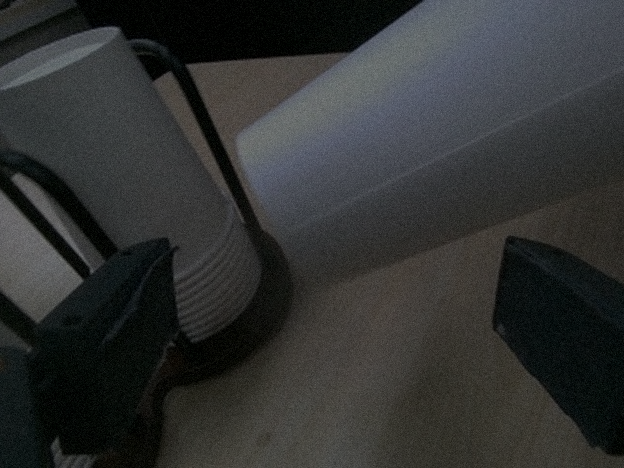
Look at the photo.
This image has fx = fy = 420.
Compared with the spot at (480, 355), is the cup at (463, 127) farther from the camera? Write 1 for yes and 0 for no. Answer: 0
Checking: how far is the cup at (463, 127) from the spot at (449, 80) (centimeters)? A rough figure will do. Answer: The direct distance between the cup at (463, 127) and the spot at (449, 80) works out to 1 cm.
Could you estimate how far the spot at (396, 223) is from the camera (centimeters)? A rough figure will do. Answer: Seen from the camera, the spot at (396, 223) lies at a depth of 11 cm.
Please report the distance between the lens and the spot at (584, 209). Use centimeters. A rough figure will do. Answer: Seen from the camera, the spot at (584, 209) lies at a depth of 23 cm.
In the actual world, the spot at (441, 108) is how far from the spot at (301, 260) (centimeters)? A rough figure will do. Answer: The vector from the spot at (441, 108) to the spot at (301, 260) has a length of 5 cm.
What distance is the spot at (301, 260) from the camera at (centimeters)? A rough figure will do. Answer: The spot at (301, 260) appears at a camera distance of 11 cm.
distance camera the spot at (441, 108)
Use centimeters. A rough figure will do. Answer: From where the picture was taken, the spot at (441, 108) is about 10 cm away.
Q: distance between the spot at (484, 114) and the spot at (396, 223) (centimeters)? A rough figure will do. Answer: Between the spot at (484, 114) and the spot at (396, 223), the distance is 3 cm.
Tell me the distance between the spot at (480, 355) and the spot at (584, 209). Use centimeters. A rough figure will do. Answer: The estimated distance from the spot at (584, 209) to the spot at (480, 355) is 11 cm.
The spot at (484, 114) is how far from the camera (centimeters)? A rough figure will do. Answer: The depth at the spot at (484, 114) is 10 cm.
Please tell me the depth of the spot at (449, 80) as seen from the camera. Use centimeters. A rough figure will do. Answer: The spot at (449, 80) has a depth from the camera of 10 cm.
